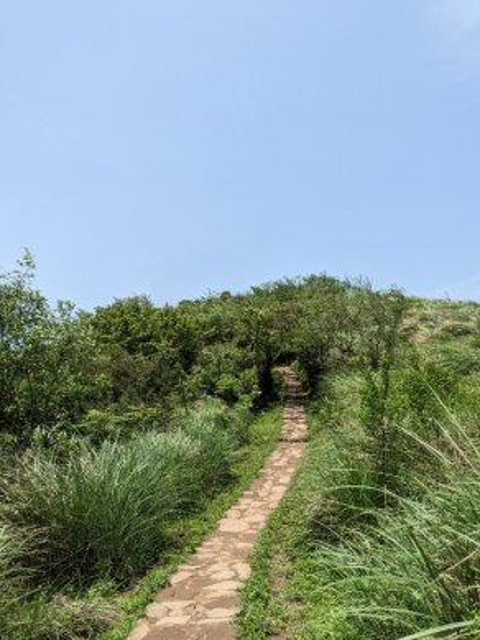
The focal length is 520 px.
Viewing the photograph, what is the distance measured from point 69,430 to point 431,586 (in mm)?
5568

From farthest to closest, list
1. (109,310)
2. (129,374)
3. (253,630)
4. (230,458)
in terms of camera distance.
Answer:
(109,310)
(129,374)
(230,458)
(253,630)

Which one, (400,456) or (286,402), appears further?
(286,402)

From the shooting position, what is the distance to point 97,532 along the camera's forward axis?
14.9ft

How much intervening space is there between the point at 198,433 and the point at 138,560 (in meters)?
3.68

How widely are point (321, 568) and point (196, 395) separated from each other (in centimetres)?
817

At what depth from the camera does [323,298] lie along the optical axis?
620 inches

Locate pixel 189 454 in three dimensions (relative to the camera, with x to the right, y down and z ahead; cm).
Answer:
(-69, 189, 719)

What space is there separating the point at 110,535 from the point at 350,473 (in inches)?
87.8

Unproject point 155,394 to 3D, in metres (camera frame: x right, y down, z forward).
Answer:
(-1.72, 1.55, 10.74)

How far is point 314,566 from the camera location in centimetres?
419

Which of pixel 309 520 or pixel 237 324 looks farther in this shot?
pixel 237 324

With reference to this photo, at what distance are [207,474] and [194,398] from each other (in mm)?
4446

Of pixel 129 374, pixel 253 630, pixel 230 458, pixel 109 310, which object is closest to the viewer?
pixel 253 630

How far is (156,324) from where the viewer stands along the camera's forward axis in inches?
536

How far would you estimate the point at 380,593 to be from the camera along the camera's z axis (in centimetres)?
269

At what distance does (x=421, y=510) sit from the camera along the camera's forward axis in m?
2.89

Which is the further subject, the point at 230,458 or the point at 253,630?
the point at 230,458

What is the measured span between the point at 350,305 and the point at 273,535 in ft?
31.7

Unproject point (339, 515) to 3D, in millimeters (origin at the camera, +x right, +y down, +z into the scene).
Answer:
(922, 1819, 4636)

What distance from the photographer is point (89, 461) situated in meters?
5.23

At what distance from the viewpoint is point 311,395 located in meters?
14.5

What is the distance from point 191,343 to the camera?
13.6 meters
